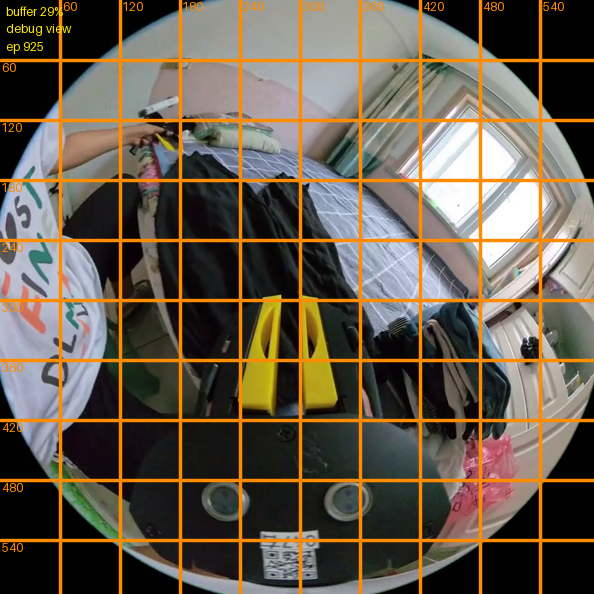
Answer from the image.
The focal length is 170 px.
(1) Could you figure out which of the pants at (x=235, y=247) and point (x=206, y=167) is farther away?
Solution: point (x=206, y=167)
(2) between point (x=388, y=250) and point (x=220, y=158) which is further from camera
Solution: point (x=388, y=250)
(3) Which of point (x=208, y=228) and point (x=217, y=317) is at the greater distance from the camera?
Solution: point (x=208, y=228)
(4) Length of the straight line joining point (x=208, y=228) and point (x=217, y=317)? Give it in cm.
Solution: 20.7
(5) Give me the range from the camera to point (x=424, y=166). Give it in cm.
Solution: 128.1
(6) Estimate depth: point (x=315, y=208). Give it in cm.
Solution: 70.3
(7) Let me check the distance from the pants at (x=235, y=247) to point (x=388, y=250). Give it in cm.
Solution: 85.7
